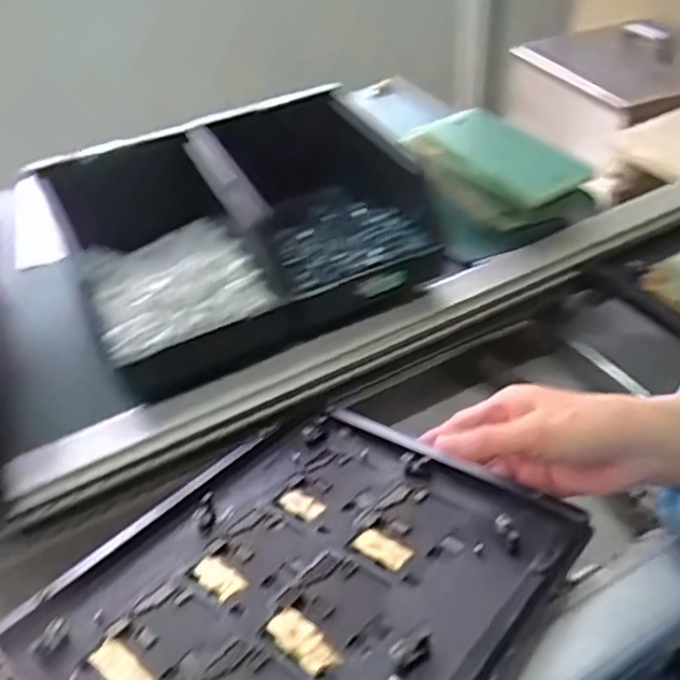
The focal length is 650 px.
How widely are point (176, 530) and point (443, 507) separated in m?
0.171

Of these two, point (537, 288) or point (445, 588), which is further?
point (537, 288)

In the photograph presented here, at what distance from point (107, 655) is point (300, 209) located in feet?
1.617

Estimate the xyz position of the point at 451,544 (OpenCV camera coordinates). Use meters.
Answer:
(0.065, 0.120, 0.380)

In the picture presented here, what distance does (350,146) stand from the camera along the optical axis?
0.687 metres

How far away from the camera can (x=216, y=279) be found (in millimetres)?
555

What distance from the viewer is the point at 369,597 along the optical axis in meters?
0.356

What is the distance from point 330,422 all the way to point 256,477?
70 millimetres

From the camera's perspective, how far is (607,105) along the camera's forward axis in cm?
124.9

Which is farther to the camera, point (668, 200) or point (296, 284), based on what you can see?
point (668, 200)

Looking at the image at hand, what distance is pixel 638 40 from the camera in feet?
4.530

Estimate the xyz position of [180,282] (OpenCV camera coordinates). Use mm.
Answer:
(-135, -49, 547)

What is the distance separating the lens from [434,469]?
426 mm

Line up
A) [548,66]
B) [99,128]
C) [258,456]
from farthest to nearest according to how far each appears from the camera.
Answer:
[548,66] → [99,128] → [258,456]

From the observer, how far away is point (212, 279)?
0.555 metres

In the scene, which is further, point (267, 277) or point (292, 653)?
point (267, 277)

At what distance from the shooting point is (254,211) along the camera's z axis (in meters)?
0.566

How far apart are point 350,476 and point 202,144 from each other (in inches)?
13.30

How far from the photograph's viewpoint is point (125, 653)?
34.7 centimetres

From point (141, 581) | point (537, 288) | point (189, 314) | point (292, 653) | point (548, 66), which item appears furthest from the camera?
point (548, 66)

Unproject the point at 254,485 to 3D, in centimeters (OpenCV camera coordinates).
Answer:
(-5.9, 10.1, 44.6)

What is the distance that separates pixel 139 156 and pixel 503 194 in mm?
360

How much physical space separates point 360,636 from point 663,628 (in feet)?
0.578
